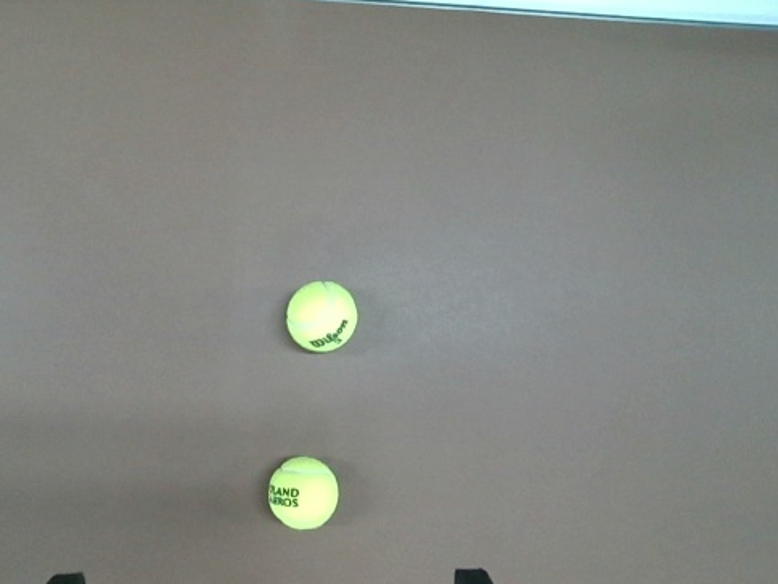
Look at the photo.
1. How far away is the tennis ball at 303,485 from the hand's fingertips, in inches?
The gap is 16.6 in.
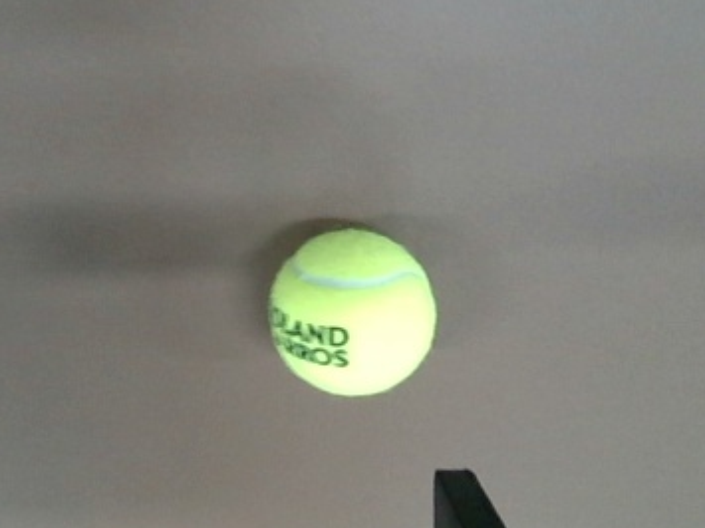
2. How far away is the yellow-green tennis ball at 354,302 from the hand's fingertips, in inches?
The gap is 5.6 in.
